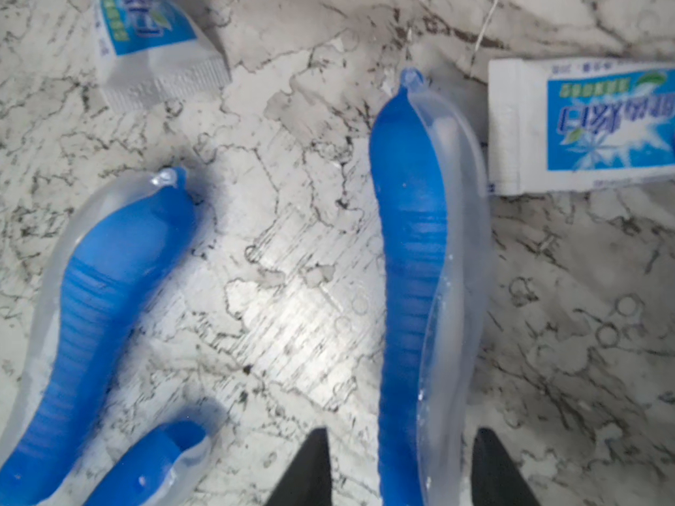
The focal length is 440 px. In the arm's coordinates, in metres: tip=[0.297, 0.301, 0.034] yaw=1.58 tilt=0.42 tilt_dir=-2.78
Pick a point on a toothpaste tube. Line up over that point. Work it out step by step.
Toothpaste tube: at (160, 61)
Going straight down, the gripper lands at: (411, 438)
Offset right in the image ≈ -0.062 m
Offset up in the image ≈ 0.084 m
Image right, in the arm's axes = (cos(yaw), sin(yaw)) = (cos(1.58), sin(1.58)) = (-0.009, 1.000)
Image up, in the arm's axes = (-sin(yaw), cos(yaw)) = (-1.000, -0.009)
Move = offset right · image right + offset up · image up = -0.062 · (-0.009, 1.000) + 0.084 · (-1.000, -0.009) = (-0.083, -0.063) m
Target = tip + move = (0.297, 0.301) + (-0.083, -0.063) = (0.214, 0.238) m
Distance to move = √((-0.083)² + (-0.063)²) = 0.104 m
Lined up before the move (within 0.02 m)? 0.104 ≥ 0.02, so no
